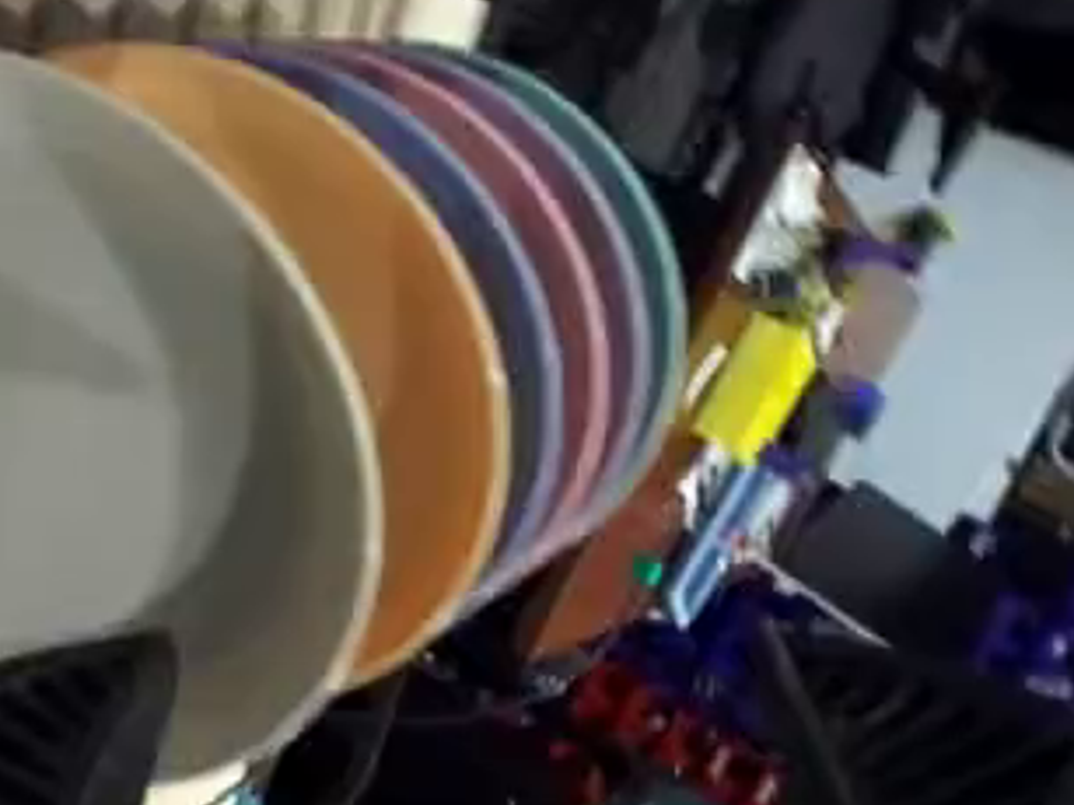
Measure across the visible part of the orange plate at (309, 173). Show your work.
True size ~ 13.9 cm
Edge pixels: (206, 54), (466, 589)
Apparent size = sqrt((466 - 206)**2 + (589 - 54)**2) = 595 px
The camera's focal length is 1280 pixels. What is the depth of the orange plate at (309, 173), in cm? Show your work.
Distance = focal length * true size / apparent size = 1280 * 13.9 / 595 = 29.9 cm
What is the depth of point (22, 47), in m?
0.343
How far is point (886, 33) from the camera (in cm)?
237.2
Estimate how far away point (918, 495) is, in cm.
373.6
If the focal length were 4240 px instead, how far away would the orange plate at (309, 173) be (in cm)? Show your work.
Distance = focal length * true size / apparent size = 4240 * 13.9 / 595 = 99.1 cm
